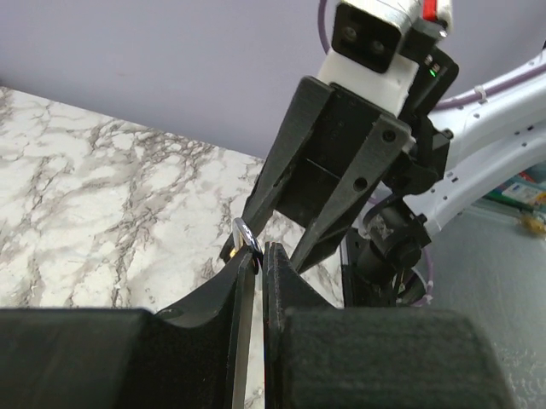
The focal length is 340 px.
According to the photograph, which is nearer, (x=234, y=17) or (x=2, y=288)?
(x=2, y=288)

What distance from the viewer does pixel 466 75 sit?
0.618 m

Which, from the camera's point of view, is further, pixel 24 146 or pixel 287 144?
pixel 24 146

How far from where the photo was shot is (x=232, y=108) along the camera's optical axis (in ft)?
2.284

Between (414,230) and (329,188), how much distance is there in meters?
0.255

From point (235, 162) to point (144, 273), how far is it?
0.315 m

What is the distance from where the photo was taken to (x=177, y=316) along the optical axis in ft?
0.223

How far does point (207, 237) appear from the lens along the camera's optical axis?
0.520 metres

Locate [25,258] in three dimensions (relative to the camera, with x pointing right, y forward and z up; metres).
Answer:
(-0.314, 0.414, -0.062)

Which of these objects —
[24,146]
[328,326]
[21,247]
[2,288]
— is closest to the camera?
[328,326]

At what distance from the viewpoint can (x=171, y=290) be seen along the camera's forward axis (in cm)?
43.7

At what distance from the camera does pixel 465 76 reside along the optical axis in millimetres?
619

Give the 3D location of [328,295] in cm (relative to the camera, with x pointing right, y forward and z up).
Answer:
(7.9, 50.0, -12.9)

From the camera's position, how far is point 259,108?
691 mm

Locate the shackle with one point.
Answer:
(242, 232)

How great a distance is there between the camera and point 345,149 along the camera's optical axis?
0.712ft

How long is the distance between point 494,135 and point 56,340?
435 millimetres

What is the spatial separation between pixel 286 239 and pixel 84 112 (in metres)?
0.484
